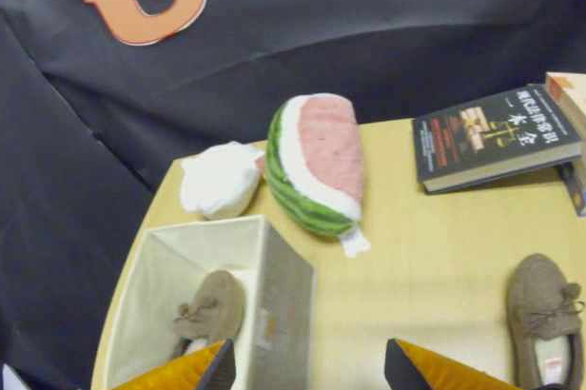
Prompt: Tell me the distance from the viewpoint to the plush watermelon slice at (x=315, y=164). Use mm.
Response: 421

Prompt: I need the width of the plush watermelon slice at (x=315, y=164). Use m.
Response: 0.146

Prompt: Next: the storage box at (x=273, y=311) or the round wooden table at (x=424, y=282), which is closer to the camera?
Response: storage box

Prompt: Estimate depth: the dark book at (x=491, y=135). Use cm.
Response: 41.3

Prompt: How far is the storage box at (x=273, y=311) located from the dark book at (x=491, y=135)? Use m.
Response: 0.423

